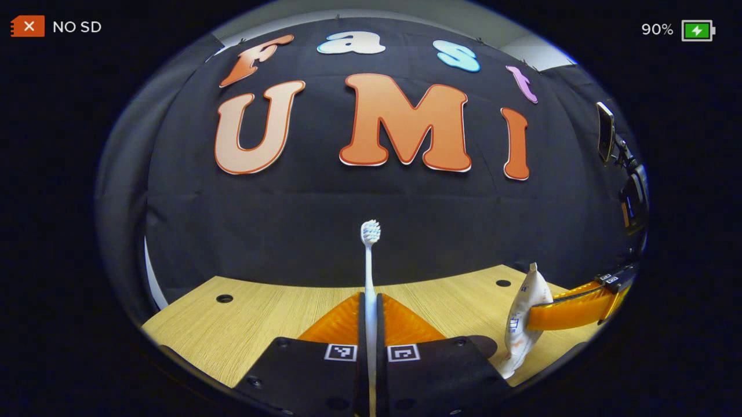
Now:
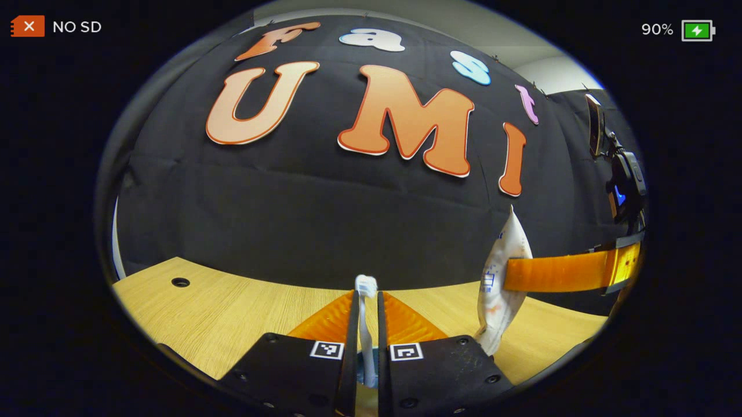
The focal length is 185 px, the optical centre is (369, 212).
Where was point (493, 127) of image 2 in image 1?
[489, 115]
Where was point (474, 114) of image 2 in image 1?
[468, 106]
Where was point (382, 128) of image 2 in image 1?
[379, 138]
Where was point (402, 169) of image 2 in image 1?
[404, 173]
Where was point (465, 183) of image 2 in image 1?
[468, 176]
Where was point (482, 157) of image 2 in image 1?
[482, 147]
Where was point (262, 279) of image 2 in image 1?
[296, 285]
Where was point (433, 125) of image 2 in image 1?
[428, 125]
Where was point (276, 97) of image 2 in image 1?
[273, 123]
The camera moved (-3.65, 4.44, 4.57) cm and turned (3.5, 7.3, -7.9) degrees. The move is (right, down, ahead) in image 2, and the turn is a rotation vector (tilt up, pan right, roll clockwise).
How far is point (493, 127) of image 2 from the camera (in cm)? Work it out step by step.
Match in image 1: (489, 115)
Lens distortion: too large to triangulate
Depth ≈ 49.4 cm
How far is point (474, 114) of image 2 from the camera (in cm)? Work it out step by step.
Match in image 1: (468, 106)
Lens distortion: too large to triangulate
Depth ≈ 47.9 cm
